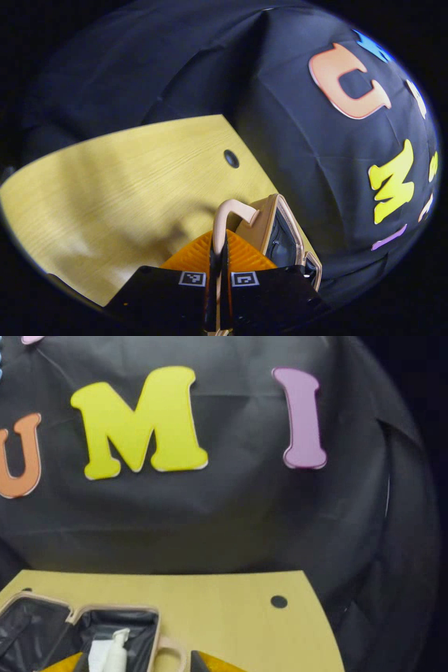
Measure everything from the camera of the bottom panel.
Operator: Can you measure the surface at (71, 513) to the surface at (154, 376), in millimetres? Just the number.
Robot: 585
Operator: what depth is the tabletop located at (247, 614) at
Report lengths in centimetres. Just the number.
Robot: 64.8
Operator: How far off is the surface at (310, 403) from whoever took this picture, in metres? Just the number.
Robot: 0.692
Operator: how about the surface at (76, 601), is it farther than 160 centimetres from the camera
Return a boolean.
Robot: false
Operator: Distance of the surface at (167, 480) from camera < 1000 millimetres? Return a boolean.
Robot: true
